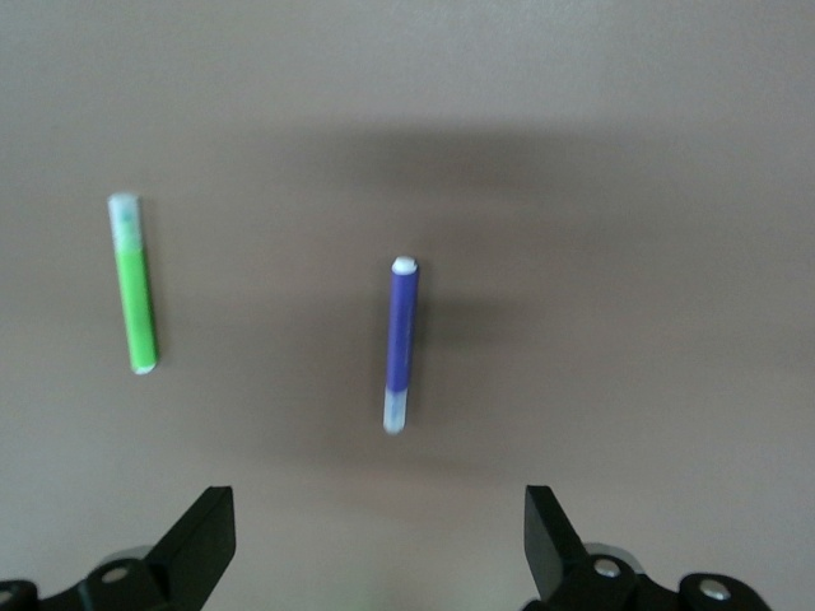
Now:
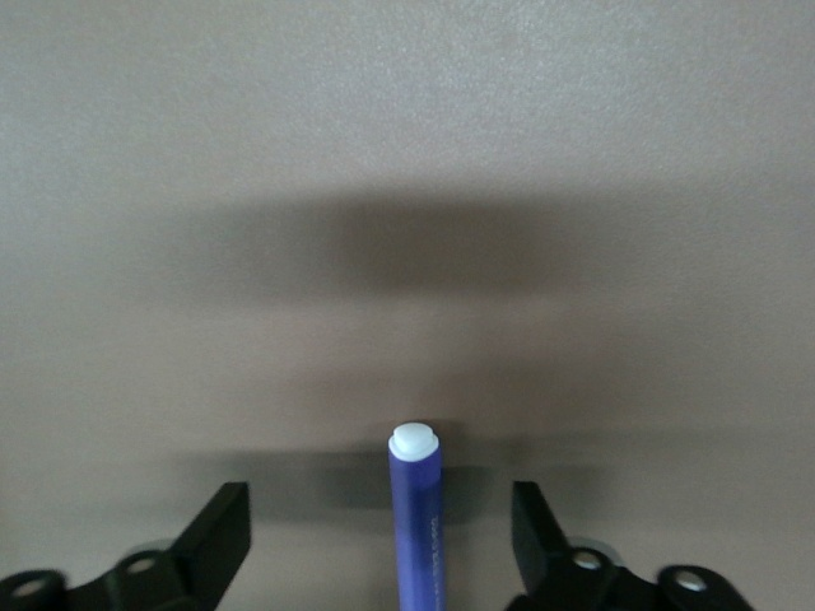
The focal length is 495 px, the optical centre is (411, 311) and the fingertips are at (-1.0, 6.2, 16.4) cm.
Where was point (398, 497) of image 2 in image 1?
[393, 298]
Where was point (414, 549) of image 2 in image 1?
[398, 330]
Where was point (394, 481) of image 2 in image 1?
[392, 288]
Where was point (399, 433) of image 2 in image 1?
[397, 261]
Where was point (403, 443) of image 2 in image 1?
[399, 266]
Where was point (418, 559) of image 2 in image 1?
[399, 337]
